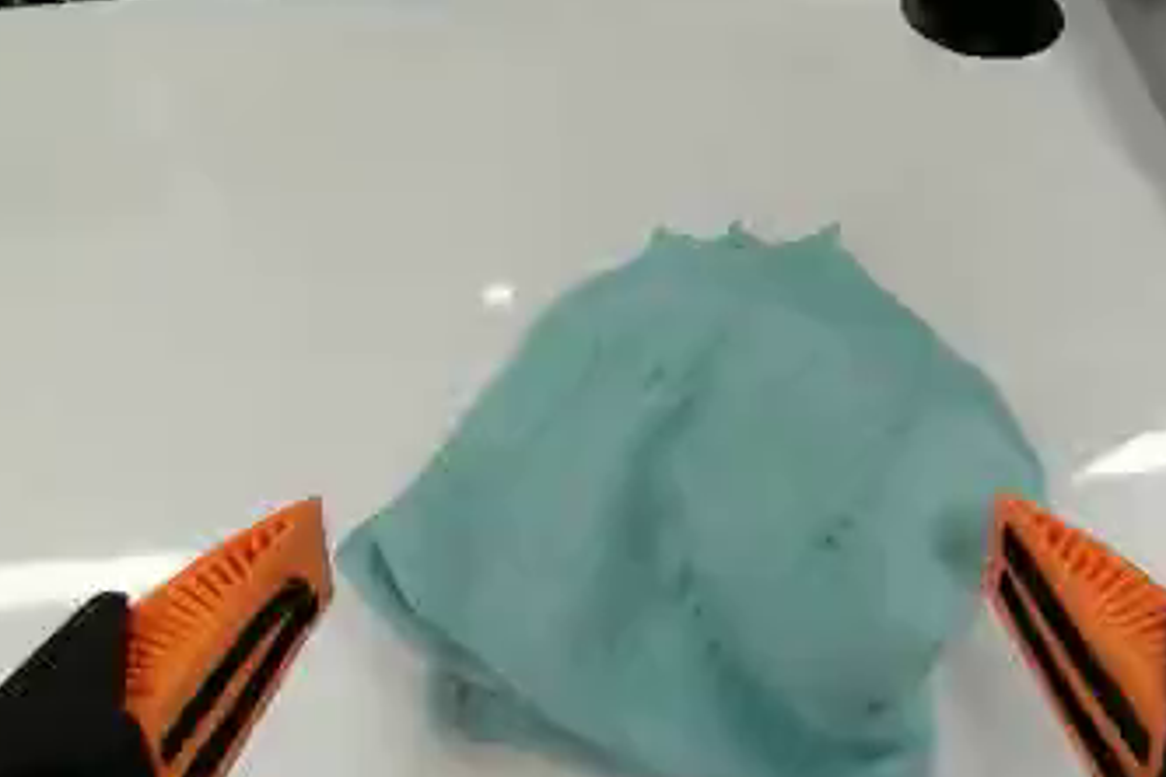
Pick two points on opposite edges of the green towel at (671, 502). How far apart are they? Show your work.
Real size ≈ 17.8 cm
Opposite edges: (513, 365), (931, 727)
Size in the image = √((931 - 513)² + (727 - 365)²) = 553 px
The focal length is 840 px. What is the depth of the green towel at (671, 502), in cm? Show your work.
Depth = focal length · real size / size in the image = 840 · 17.8 / 553 = 27.0 cm
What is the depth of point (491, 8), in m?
0.476
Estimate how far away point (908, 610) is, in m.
0.217
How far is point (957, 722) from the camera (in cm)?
25.1
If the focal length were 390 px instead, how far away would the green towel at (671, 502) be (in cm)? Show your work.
Depth = focal length · real size / size in the image = 390 · 17.8 / 553 = 12.6 cm
